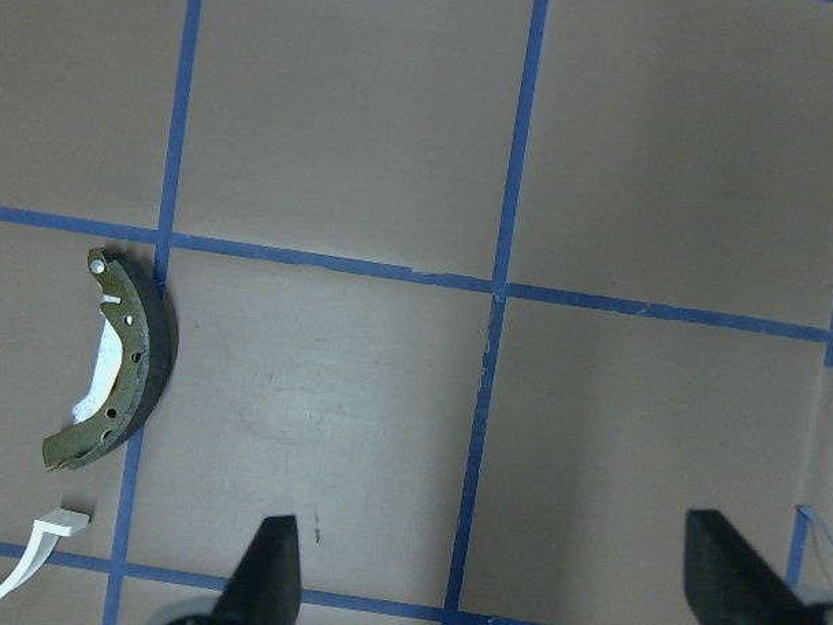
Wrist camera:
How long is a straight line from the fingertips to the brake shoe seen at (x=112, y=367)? 366 mm
